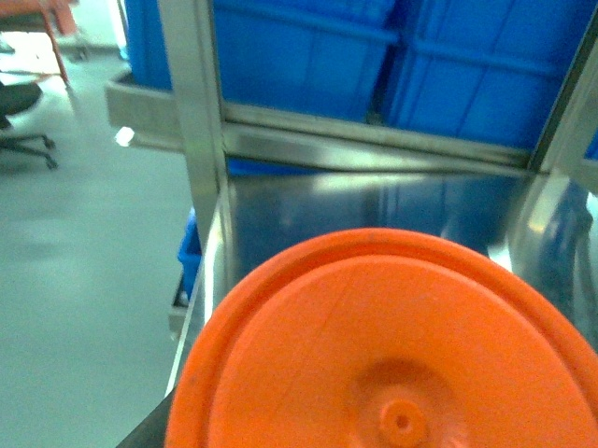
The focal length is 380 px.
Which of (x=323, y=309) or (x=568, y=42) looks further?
(x=568, y=42)

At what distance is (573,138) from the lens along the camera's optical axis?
0.642 m

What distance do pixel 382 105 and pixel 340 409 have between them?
0.769m

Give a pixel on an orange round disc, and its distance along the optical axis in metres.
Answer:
(402,365), 0.082 metres

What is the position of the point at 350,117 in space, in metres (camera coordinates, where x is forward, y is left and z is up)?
(0.751, -0.092, 0.231)

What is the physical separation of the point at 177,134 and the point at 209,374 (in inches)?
25.29

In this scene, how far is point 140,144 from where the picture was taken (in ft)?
2.212

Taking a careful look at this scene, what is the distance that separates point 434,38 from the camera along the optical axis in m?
0.622

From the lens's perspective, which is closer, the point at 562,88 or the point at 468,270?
the point at 468,270

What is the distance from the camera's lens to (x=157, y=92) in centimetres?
62.3

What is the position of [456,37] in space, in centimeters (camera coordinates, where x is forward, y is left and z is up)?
(62.2, -25.4, 32.6)

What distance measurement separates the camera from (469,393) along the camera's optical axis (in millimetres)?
78

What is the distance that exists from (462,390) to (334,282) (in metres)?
0.035

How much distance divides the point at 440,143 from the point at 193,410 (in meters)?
0.714

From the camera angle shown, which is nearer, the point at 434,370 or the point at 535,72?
the point at 434,370

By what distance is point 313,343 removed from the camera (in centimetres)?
8.1

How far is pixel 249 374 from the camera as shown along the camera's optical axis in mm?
77

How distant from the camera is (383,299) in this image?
83mm
